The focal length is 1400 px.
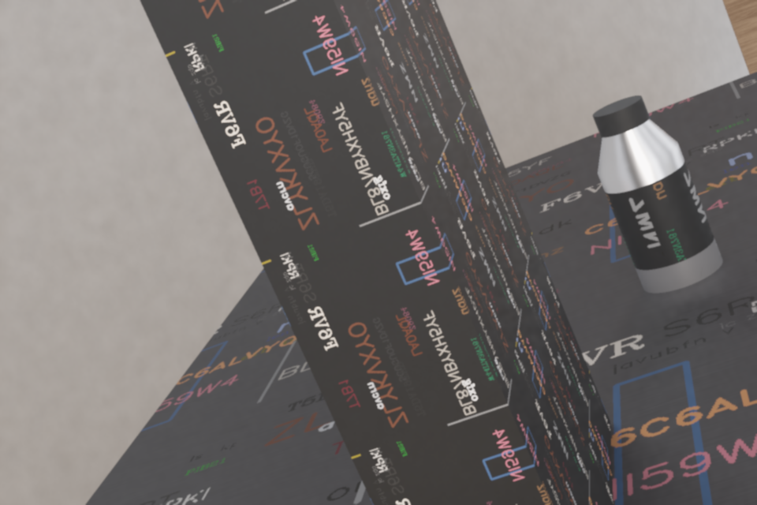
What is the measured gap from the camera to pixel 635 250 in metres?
0.809

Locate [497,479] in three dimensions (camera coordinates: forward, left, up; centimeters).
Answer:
(46.1, -3.9, -7.5)

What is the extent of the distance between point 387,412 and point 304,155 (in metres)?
0.090

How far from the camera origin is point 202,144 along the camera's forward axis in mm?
3631

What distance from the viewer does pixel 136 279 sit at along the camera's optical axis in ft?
11.277

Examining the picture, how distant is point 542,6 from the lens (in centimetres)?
469.5

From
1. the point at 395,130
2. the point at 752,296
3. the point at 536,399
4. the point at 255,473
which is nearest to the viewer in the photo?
the point at 395,130

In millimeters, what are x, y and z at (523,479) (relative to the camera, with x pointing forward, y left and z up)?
(459, -48, -75)

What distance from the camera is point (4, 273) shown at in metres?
3.192

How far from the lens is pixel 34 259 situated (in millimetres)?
3250

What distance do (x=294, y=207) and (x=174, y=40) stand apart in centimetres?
6.4

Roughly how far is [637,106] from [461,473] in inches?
15.05

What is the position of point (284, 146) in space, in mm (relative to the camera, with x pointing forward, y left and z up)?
(438, 30, 33)

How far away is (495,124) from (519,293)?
393.4cm

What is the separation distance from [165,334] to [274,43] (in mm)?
3097

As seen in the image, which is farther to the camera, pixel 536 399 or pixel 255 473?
pixel 255 473

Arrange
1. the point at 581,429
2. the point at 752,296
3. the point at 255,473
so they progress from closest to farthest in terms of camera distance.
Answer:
the point at 581,429, the point at 752,296, the point at 255,473

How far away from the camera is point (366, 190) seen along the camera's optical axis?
0.438 meters

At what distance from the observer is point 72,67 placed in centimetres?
339.1

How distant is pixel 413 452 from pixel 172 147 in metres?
3.166

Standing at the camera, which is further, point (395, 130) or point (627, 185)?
point (627, 185)

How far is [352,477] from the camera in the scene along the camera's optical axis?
73.8 centimetres

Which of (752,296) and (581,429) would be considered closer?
(581,429)
